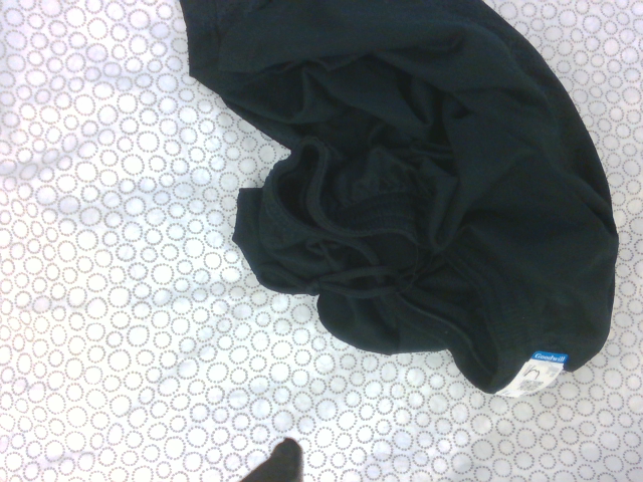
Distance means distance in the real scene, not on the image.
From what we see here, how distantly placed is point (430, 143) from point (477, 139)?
3.2 centimetres

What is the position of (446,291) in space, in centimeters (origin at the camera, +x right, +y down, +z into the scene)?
(8.7, 4.0, 42.7)

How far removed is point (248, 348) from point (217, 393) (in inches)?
1.53

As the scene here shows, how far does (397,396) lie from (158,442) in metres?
0.176

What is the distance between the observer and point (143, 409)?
444 millimetres

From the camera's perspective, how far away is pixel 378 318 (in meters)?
0.429

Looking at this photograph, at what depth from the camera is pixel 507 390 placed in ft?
1.422

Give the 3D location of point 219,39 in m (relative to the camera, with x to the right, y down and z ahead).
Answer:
(-0.072, -0.137, 0.429)

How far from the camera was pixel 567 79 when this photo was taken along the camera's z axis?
46.2 centimetres

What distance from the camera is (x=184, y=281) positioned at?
1.456 ft

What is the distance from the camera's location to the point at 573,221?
0.411 m

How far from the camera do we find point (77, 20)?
1.472 ft

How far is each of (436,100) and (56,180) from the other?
0.904 feet

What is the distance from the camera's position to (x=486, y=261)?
0.414m
